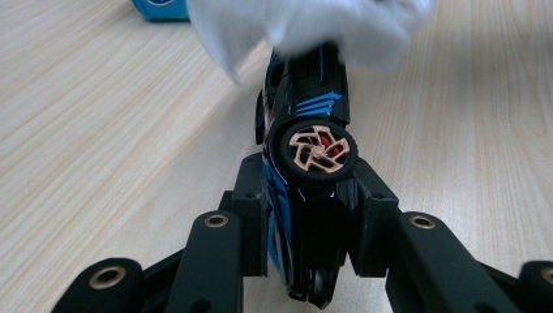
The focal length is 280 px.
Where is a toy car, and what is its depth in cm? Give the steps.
Position in the image: (301, 112)
Edge pixels: (266, 182), (351, 172)
Size in pixels = sqrt((351 - 266)^2 + (182 - 172)^2) = 86 px
Real size ≈ 2.4 cm
Distance from the camera = focal length * real size / size in pixels = 280 * 2.4 / 86 = 7.8 cm
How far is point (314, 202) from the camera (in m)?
0.07
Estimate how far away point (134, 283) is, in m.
0.06
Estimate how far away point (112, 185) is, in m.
0.15
